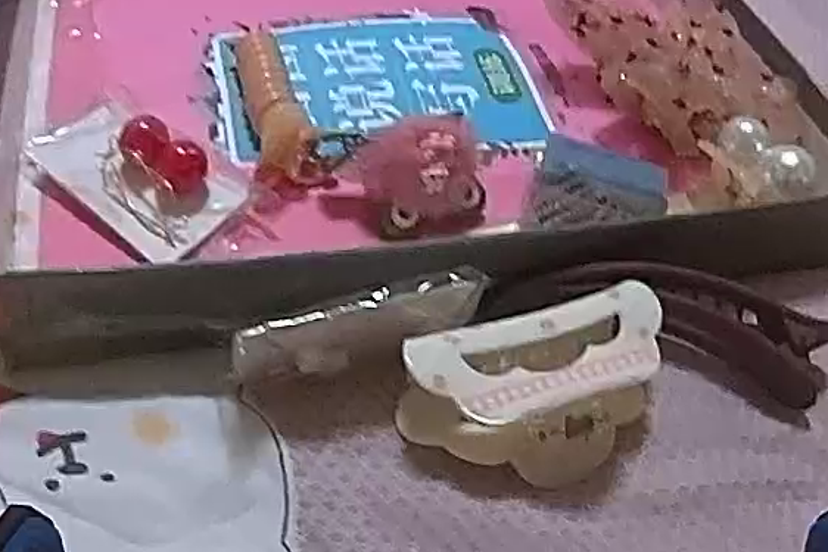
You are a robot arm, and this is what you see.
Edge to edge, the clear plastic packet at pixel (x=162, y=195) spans 0.037m.
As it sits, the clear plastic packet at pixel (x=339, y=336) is 0.031m tall.
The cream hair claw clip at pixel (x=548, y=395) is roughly 0.046m across.
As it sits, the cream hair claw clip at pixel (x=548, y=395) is 0.022m tall.
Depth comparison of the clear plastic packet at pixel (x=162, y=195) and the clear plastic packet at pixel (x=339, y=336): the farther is the clear plastic packet at pixel (x=162, y=195).
